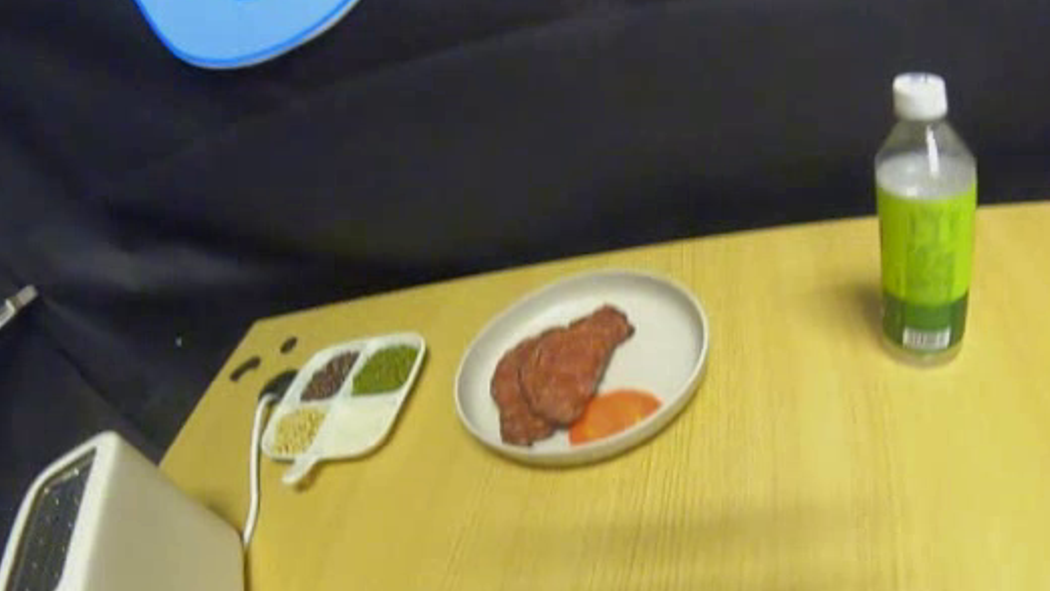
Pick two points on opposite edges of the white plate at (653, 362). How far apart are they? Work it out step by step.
Actual size ≈ 21.4 cm
Edge pixels: (467, 427), (701, 310)
Size in the image = √((701 - 467)² + (427 - 310)²) = 262 px
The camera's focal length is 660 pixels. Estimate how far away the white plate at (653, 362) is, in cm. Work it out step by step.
Distance = focal length · actual size / size in the image = 660 · 21.4 / 262 = 53.9 cm
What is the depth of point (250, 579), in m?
0.457
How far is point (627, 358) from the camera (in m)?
0.521
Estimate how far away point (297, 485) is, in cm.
53.0
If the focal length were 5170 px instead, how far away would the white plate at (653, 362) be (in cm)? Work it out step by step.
Distance = focal length · actual size / size in the image = 5170 · 21.4 / 262 = 422.3 cm
